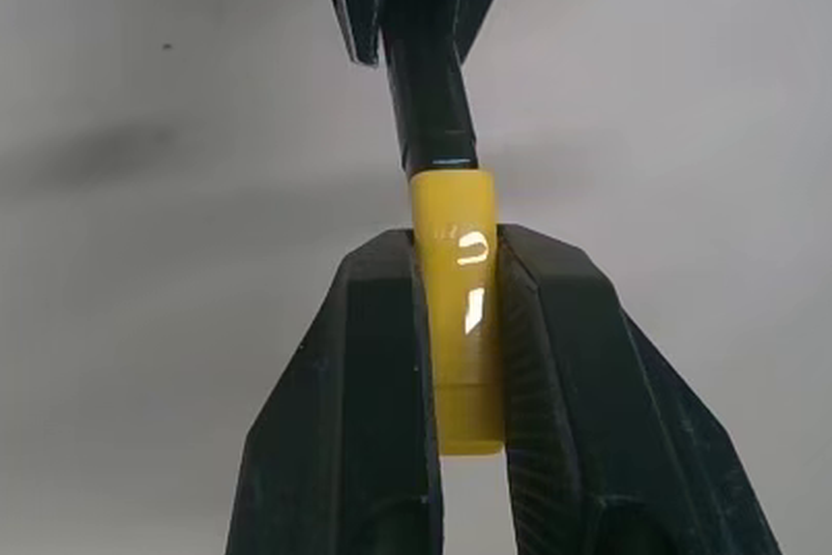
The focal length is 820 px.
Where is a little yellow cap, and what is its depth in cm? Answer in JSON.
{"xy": [458, 293], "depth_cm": 9.0}
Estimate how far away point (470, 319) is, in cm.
8.9
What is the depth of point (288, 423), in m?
0.07
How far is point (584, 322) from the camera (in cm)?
7.4
